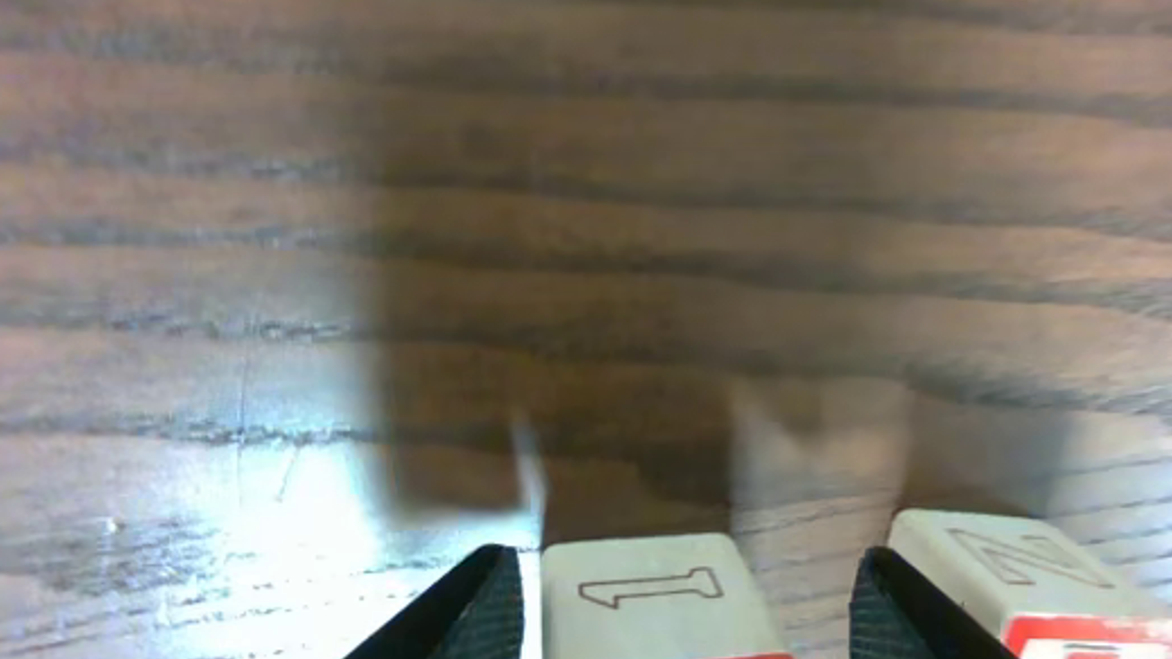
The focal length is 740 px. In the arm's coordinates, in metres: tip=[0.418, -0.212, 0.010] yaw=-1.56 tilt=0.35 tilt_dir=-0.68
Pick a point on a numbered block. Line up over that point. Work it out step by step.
Numbered block: at (667, 657)
Where the gripper would land: (674, 582)
Error right in the image ≈ -0.003 m
Error up in the image ≈ -0.003 m
Image right, in the arm's axes = (cos(yaw), sin(yaw)) = (cos(-1.56), sin(-1.56)) = (0.011, -1.000)
Image up, in the arm's axes = (-sin(yaw), cos(yaw)) = (1.000, 0.011)
Move = error right * image right + error up * image up = -0.003 * (0.011, -1.000) + (-0.003) * (1.000, 0.011) = (-0.003, 0.003) m
Target = tip + move = (0.418, -0.212) + (-0.003, 0.003) = (0.415, -0.209) m
Length of the move = sqrt((-0.003)^2 + 0.003^2) = 0.004 m
Lined up before moving (within 0.02 m)? 0.004 < 0.02, so yes
